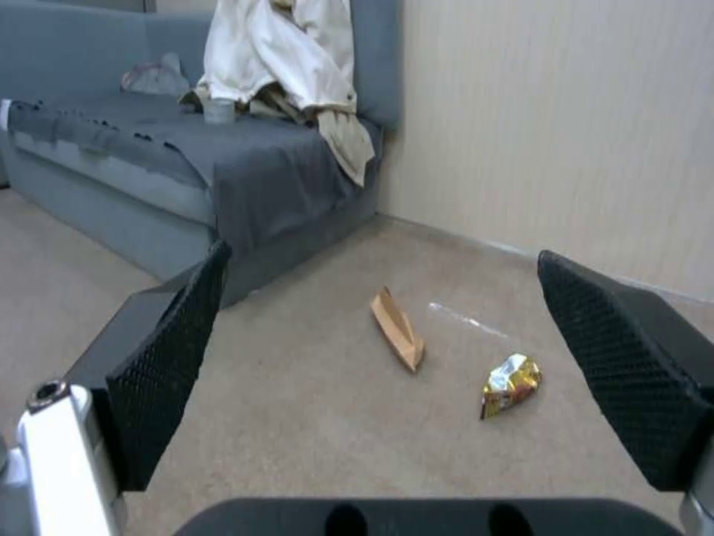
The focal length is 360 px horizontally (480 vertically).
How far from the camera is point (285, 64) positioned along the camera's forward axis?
1.026 meters

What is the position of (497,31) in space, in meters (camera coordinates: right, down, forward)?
(0.403, -0.511, 1.031)

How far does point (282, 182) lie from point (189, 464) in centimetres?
50.9

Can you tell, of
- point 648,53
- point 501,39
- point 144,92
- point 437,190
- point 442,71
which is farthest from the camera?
point 144,92

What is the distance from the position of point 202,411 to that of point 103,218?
28.41 inches

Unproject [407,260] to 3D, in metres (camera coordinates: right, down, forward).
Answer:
(0.152, -0.022, 1.088)

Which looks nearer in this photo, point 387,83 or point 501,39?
point 501,39

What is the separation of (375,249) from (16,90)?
1.435 metres

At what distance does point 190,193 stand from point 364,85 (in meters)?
0.613

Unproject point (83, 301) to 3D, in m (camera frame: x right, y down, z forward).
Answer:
(-0.666, 0.056, 0.882)

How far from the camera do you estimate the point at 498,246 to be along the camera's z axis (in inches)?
46.18

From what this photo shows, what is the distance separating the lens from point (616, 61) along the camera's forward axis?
907 mm

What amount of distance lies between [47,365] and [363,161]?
2.739 ft

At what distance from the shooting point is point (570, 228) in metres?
1.051

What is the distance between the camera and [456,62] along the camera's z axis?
1.110 meters

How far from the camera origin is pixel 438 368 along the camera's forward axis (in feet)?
2.354

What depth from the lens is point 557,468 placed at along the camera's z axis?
54.4cm

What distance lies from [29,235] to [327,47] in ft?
3.488

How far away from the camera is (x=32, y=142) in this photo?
1192 millimetres

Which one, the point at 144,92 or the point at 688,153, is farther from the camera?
the point at 144,92

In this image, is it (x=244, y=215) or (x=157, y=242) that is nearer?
(x=244, y=215)

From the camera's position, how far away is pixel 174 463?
1.770 ft

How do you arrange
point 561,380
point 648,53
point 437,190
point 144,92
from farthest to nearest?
1. point 144,92
2. point 437,190
3. point 648,53
4. point 561,380
